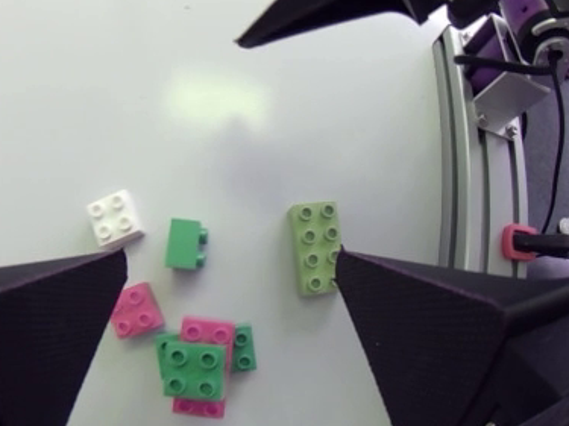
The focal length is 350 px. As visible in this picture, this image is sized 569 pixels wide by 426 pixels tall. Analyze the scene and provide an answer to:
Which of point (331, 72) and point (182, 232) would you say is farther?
point (331, 72)

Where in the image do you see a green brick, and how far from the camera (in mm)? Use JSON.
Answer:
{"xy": [196, 366], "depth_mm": 165}

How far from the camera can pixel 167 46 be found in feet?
0.872

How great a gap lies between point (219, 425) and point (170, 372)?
0.090 meters

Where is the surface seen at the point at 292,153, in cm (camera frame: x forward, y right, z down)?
(26.5, 0.6, -4.5)

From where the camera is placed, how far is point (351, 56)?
296mm

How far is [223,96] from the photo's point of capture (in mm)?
265

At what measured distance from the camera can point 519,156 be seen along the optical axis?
0.263 meters

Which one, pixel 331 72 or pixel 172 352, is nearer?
pixel 172 352

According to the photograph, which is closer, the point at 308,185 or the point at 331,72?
the point at 308,185

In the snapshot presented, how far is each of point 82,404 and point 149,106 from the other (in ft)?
0.799

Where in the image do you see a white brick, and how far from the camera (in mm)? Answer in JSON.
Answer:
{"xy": [114, 217], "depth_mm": 213}

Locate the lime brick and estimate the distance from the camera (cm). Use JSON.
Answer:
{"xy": [316, 246], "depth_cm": 23.5}

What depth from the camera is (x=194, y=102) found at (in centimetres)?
26.0

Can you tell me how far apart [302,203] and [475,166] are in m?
0.147

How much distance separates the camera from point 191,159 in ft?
0.820

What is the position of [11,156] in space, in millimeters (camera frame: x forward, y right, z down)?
(221, -228, -41)

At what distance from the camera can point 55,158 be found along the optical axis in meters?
0.229

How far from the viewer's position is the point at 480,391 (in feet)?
0.165

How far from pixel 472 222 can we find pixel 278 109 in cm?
18.0
